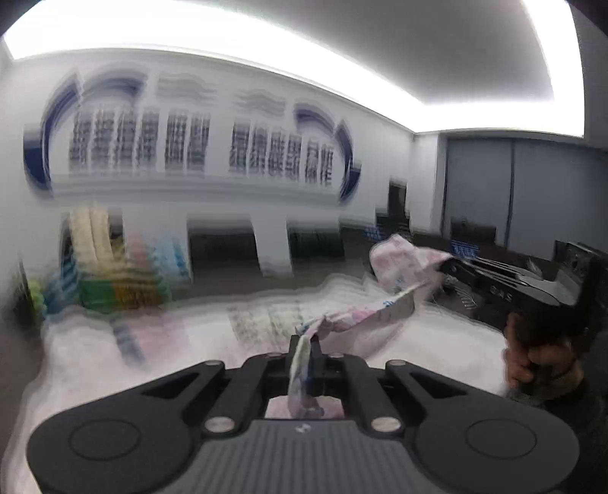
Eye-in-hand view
> Let me know how far beyond the white tabletop at x=95, y=342 the spot at pixel x=434, y=188 sits along the viewing direction. In meters, please. Use a full sentence.
Taking the white tabletop at x=95, y=342 as the reference, the spot at pixel x=434, y=188 is farther away by 3.55 m.
> Relative to the printed garment at x=365, y=319, how far back does the spot at pixel x=323, y=143 sit? In meters, please. Use a full sentence.
Behind the printed garment at x=365, y=319, at a greater camera distance, sits the spot at pixel x=323, y=143, by 3.02 m.
> How much is the distance from the spot at pixel x=323, y=143 to the printed garment at x=365, y=319? In meters, please. Use a full sentence.
Measured in 3D, the distance from the spot at pixel x=323, y=143 to the printed garment at x=365, y=319 is 3.44 m.
> Find the distance between the spot at pixel x=406, y=204 and the camera. In meters, please. Use a full sentence.
From the lens, the spot at pixel x=406, y=204 is about 4.32 m away.
> Quick one: depth of the spot at pixel x=362, y=219? In meters, please. Use a full sentence.
Along the camera's viewing axis, the spot at pixel x=362, y=219 is 3.84 m out.
> What distance is the spot at pixel x=208, y=203 from the camera at? In meters, please. Use a full sentence.
From the viewpoint of this photo, the spot at pixel x=208, y=203 is 2.59 m away.
